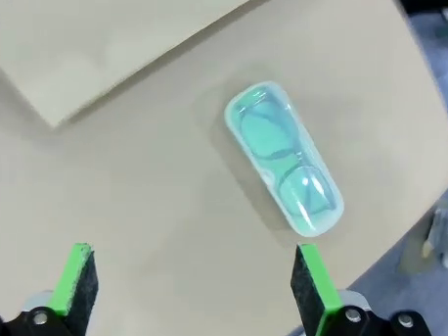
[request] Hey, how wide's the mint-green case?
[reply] Roughly 2.4 inches.
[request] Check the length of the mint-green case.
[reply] Roughly 6.2 inches.
